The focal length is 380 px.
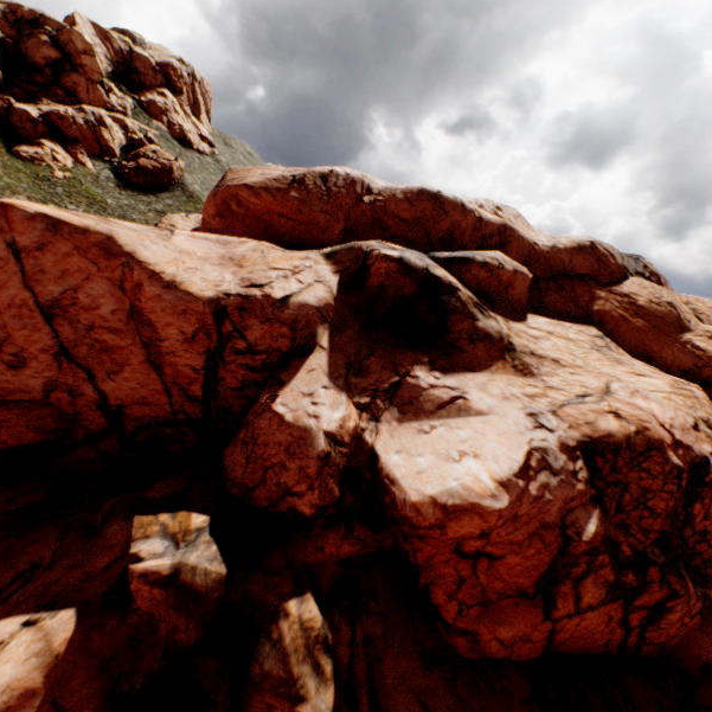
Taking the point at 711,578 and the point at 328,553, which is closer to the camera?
the point at 328,553

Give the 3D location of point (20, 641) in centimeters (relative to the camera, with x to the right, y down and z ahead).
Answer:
(-938, 799, 1088)

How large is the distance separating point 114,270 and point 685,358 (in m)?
32.3

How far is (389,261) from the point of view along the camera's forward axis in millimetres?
18966

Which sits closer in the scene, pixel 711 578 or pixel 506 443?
pixel 506 443

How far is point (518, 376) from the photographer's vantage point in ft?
57.5

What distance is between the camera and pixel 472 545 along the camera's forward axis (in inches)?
470

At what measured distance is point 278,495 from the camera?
44.6ft

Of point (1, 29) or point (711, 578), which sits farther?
point (1, 29)

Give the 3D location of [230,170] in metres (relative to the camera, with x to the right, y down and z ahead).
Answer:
(-9.67, -14.36, 29.25)

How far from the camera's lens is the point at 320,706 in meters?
10.4

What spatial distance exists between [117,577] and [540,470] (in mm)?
14360

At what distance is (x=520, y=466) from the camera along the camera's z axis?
12720mm

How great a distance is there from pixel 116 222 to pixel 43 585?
15.3 metres

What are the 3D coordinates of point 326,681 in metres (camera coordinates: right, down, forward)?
(-0.83, 9.16, 10.79)

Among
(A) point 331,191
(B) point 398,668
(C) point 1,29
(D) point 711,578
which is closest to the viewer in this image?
(B) point 398,668

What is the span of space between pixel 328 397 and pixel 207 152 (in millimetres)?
77855

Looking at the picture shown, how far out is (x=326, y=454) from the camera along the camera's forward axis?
1370 cm

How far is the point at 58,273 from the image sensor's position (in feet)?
53.3

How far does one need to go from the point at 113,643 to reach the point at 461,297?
1892cm

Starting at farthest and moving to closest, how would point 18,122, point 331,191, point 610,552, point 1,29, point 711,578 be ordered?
point 1,29 > point 18,122 > point 331,191 > point 711,578 > point 610,552

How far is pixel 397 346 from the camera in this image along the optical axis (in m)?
18.0

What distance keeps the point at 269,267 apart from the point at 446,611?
16.2 m
